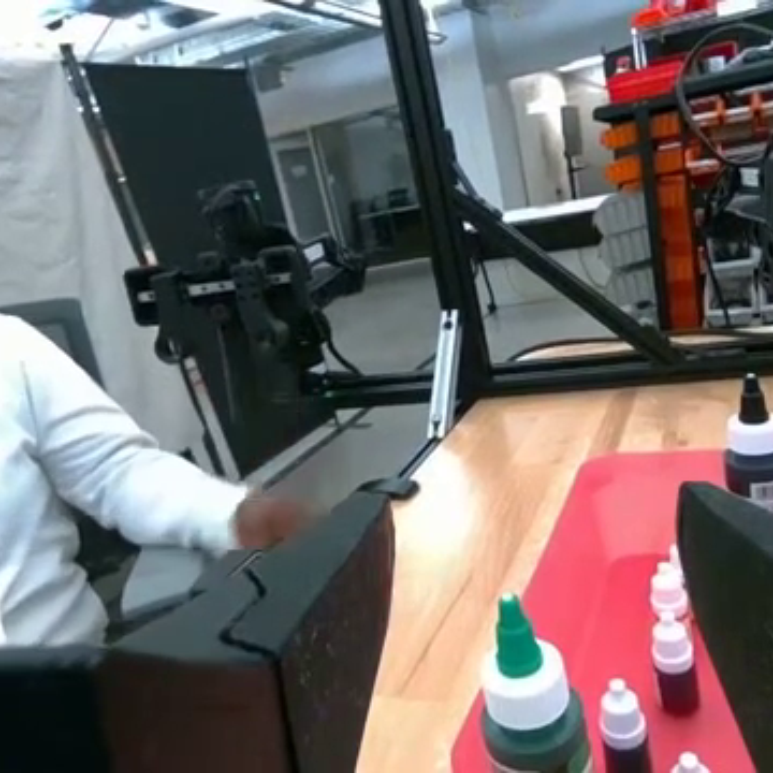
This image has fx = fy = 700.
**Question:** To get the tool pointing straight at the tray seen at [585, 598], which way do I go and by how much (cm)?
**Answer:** In the wrist camera view, aligning the jaws with the tray seen at [585, 598] takes a move of 5.4 centimetres to the right and 19.8 centimetres down.

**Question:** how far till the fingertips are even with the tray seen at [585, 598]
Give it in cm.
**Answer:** The forward distance from the fingertips along the gripper's axis to the tray seen at [585, 598] is 23.7 centimetres.

